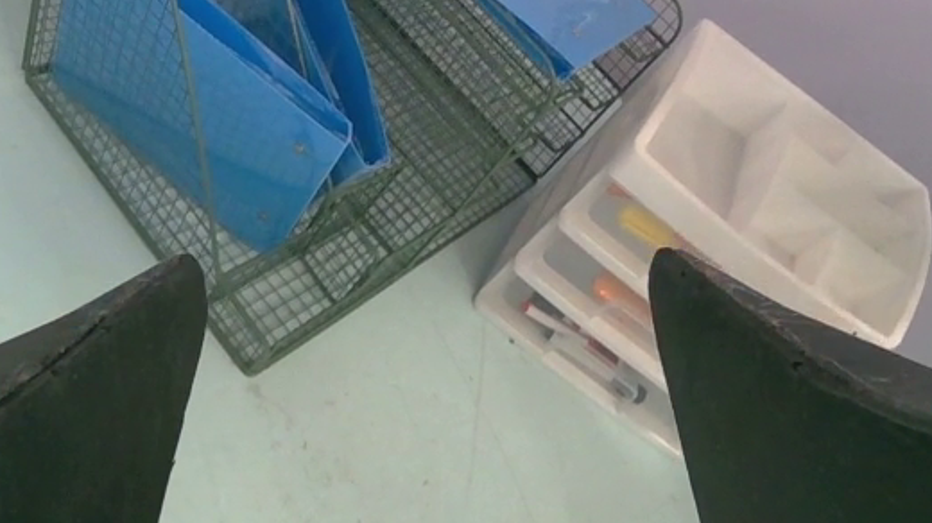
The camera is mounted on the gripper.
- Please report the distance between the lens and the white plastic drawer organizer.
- 61.1 centimetres
